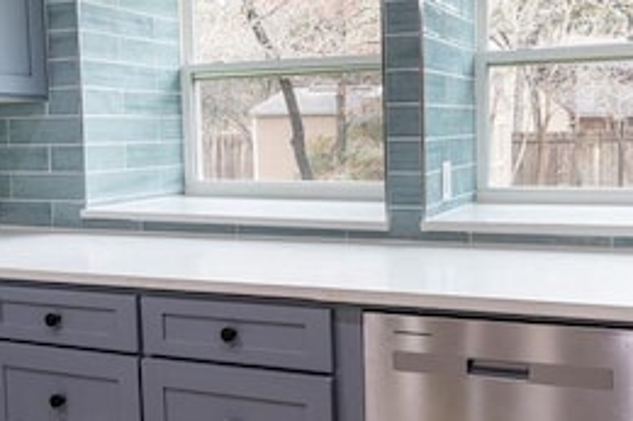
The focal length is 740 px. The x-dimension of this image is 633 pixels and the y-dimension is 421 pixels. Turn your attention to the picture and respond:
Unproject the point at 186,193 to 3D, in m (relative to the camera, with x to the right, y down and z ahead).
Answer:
(-0.49, -0.07, 3.00)

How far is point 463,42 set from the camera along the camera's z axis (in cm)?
230

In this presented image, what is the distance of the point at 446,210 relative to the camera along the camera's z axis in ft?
7.27

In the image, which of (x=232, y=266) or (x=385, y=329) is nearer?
(x=385, y=329)

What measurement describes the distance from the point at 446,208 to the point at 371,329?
73cm

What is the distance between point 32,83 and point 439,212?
1404 mm

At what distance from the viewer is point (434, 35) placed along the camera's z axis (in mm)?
2101

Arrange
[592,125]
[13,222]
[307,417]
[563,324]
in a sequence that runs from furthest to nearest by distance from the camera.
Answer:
[13,222] → [592,125] → [307,417] → [563,324]

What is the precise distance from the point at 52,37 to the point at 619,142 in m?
1.89

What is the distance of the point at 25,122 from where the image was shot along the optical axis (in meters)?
2.70

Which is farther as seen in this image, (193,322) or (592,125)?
(592,125)

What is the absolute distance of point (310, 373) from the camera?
5.48 feet

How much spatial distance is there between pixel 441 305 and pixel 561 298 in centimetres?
24

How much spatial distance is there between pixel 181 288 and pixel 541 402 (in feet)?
2.80

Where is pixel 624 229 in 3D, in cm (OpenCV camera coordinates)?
(81, 5, 186)

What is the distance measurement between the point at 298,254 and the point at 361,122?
2.34 feet

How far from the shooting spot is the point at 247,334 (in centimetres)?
173

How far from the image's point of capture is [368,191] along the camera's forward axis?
2.58 m

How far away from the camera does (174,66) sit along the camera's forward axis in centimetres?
293

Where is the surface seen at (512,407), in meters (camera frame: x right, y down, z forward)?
(0.40, 0.40, 1.46)

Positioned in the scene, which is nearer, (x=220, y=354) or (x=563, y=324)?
(x=563, y=324)

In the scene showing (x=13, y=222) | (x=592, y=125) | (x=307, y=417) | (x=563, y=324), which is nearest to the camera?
(x=563, y=324)

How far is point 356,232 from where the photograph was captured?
86.7 inches
